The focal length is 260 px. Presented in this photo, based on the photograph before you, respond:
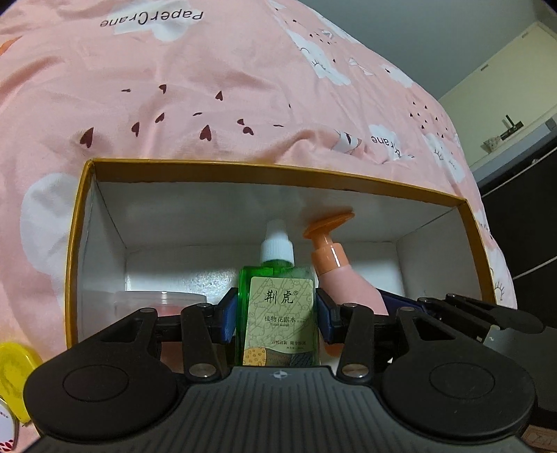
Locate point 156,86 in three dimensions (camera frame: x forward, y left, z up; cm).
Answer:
(20.5, 12.2, 14.4)

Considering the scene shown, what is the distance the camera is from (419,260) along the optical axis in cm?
26.2

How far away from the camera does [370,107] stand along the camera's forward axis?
0.531 metres

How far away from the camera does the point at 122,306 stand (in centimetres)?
13.0

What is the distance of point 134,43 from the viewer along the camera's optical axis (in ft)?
0.795

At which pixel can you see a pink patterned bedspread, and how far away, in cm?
(209, 87), 28.2 cm

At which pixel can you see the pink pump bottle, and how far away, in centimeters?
(343, 282), 17.9 centimeters

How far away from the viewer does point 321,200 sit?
165 millimetres

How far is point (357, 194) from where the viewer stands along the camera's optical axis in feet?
0.546

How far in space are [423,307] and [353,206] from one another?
9.2 cm

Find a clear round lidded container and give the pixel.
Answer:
(160, 301)

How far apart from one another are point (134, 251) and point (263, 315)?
0.120 meters

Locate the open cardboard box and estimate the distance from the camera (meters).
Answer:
(265,170), 0.126 meters

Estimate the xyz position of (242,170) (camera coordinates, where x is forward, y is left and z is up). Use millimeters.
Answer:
(122, 18, 30)

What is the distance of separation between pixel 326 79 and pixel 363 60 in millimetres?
445

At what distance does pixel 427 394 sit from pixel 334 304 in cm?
7.3

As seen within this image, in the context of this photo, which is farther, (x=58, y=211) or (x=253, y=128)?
(x=253, y=128)

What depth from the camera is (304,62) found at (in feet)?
1.258

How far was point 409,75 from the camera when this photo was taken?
5.676 feet

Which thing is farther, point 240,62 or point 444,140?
point 444,140

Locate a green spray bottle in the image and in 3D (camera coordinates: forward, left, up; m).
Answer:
(277, 314), at (0.127, 0.001, -0.041)

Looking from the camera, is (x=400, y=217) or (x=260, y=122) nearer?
(x=400, y=217)
